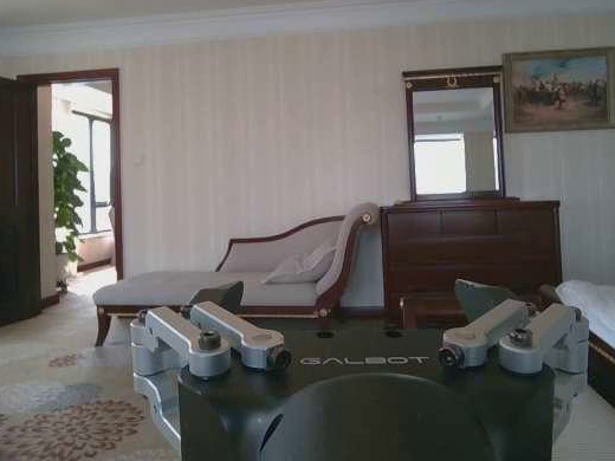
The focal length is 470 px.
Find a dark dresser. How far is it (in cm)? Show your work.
Location: (472, 254)
Endpoints: (383, 263), (559, 253)
Span in the image = √((559 - 383)² + (263 - 253)²) = 176 px
Actual span ≈ 111.9 cm
Distance = focal length × actual span / span in the image = 470 × 111.9 / 176 = 298.8 cm
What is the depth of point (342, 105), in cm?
359.8
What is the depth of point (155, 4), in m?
3.420
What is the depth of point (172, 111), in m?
3.715
